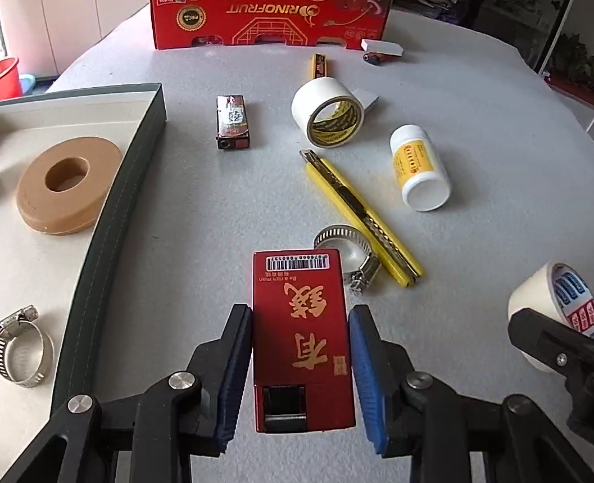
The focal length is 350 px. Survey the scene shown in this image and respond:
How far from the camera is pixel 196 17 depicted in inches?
12.75

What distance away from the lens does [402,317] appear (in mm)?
183

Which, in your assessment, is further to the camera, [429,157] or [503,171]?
[503,171]

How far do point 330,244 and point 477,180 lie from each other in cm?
15.4

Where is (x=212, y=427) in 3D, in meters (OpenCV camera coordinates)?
(-0.019, 0.041, 0.067)

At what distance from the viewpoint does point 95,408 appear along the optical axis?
0.219ft

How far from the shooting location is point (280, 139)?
261 mm

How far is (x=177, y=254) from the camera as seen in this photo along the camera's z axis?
191mm

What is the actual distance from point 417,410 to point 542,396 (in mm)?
157

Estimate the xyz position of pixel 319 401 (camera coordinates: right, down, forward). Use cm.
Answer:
(0.7, 5.2, 10.4)

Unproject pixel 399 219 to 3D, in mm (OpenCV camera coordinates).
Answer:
(69, -14, 225)

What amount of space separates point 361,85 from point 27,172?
0.319 meters

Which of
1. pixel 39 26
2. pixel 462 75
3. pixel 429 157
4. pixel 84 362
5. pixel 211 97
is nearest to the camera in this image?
pixel 84 362

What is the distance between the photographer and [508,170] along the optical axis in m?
0.280

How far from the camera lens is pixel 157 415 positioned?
0.066 m

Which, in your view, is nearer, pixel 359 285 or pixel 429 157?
pixel 359 285

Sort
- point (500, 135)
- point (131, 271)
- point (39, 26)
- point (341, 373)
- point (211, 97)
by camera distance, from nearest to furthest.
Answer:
point (341, 373) → point (131, 271) → point (211, 97) → point (500, 135) → point (39, 26)

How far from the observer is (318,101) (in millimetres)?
224

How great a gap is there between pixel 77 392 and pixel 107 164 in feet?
0.468

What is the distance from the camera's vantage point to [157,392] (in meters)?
0.073

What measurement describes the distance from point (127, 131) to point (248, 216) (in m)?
0.134

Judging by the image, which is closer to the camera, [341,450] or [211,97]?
[341,450]

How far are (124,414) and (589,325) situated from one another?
202 millimetres
